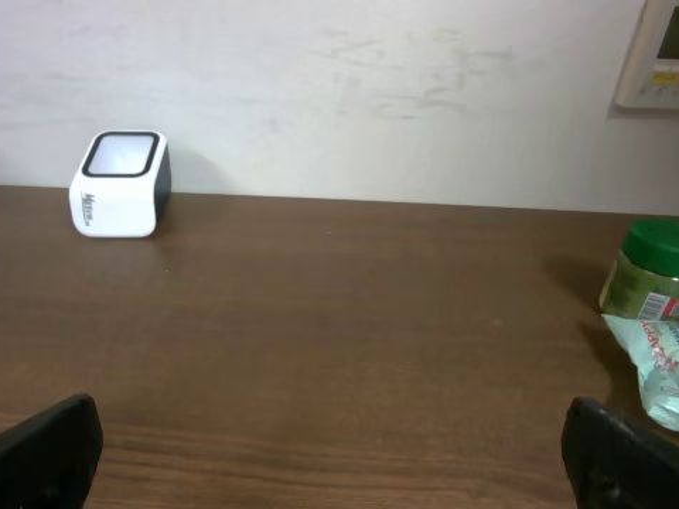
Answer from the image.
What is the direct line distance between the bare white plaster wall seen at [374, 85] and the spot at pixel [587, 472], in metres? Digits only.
0.533
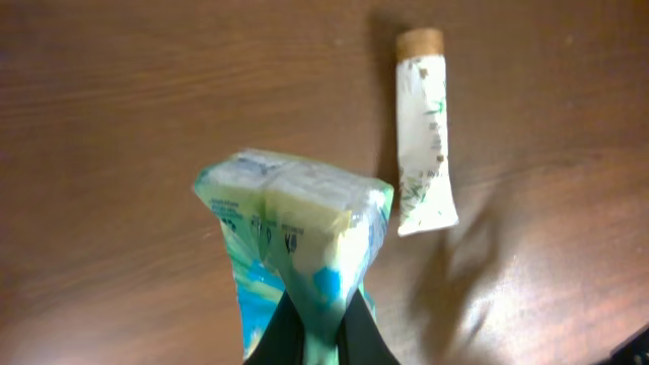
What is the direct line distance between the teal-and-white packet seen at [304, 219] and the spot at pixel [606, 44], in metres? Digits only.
0.565
